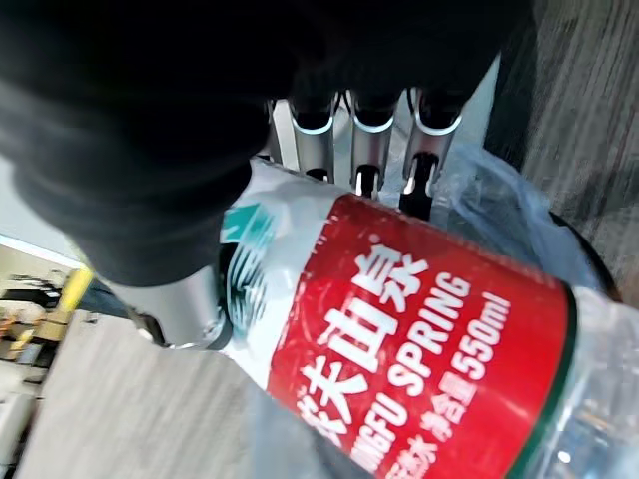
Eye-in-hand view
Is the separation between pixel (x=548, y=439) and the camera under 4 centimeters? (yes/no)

No

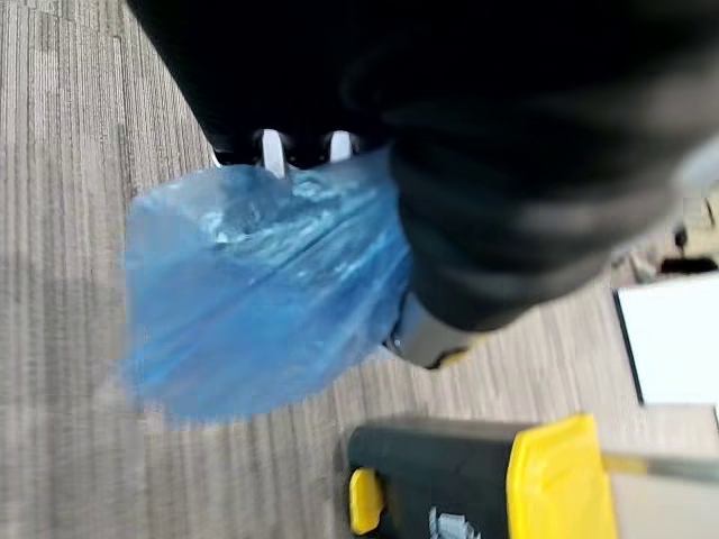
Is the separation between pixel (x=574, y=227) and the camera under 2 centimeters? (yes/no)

No

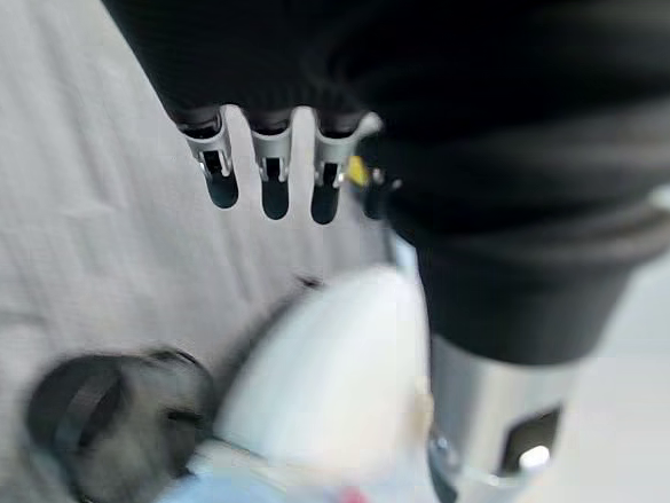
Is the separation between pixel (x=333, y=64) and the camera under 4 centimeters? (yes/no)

No

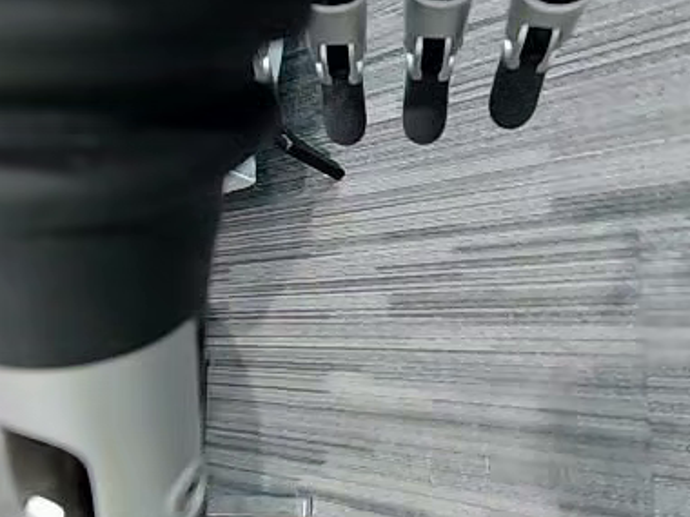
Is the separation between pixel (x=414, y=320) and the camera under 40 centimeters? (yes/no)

No

